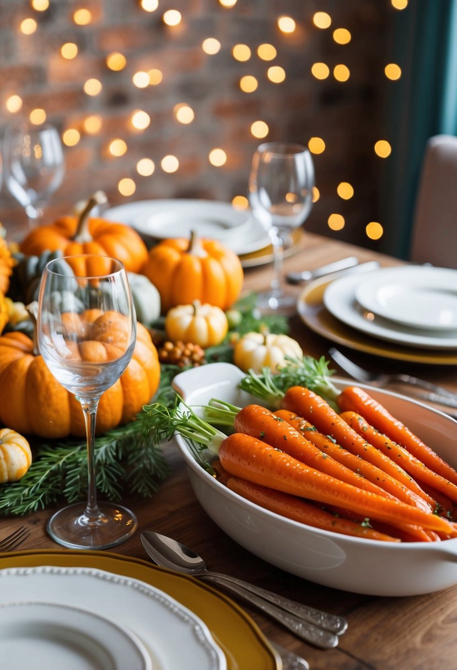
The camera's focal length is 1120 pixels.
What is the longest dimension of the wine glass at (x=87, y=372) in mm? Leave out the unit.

219

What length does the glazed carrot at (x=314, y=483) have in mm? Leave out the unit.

180

